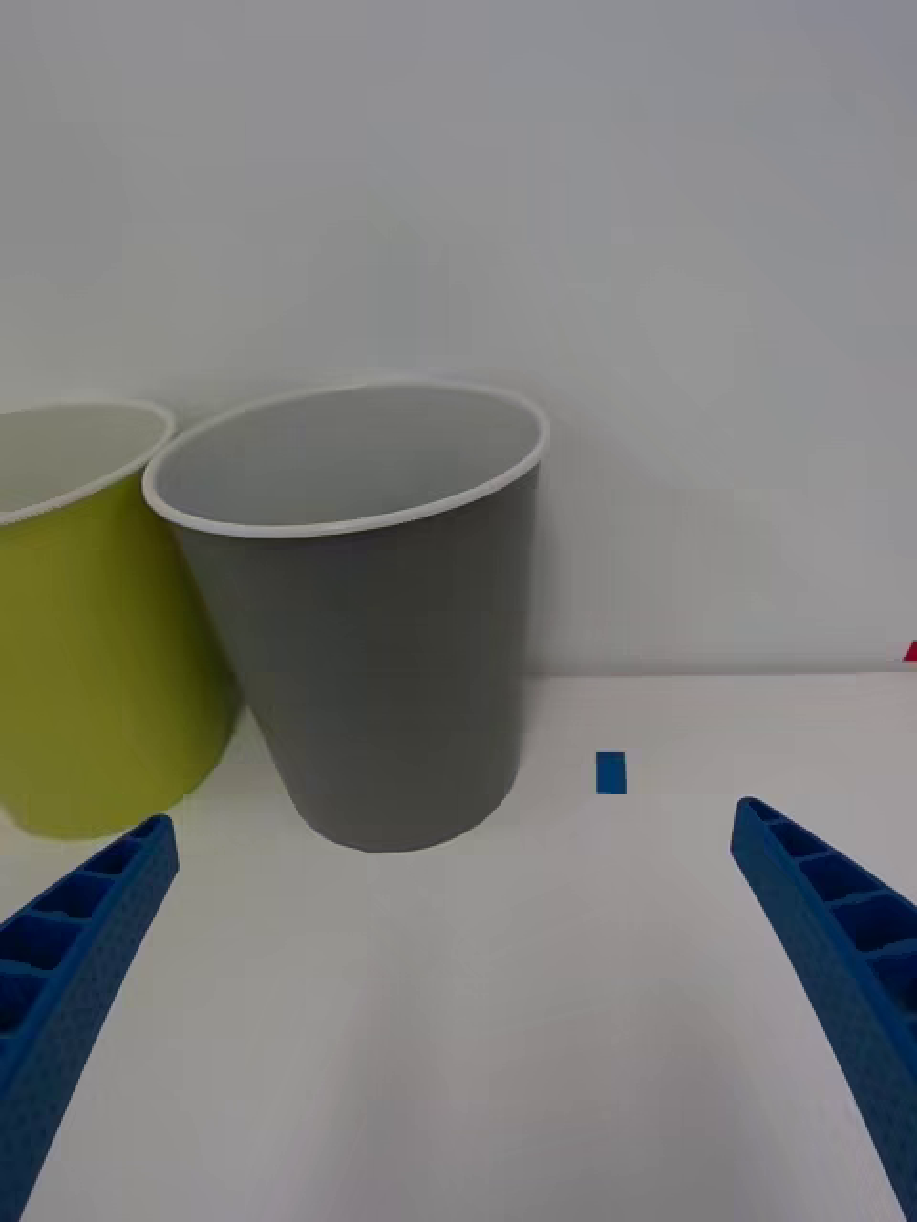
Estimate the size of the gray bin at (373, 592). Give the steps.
Actual size: about 27.3 cm
Opposite edges: (312, 826), (352, 389)
Size in pixels = sqrt((352 - 312)^2 + (826 - 389)^2) = 439 px
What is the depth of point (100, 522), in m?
0.381
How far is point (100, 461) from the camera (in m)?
0.504
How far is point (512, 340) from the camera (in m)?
0.446
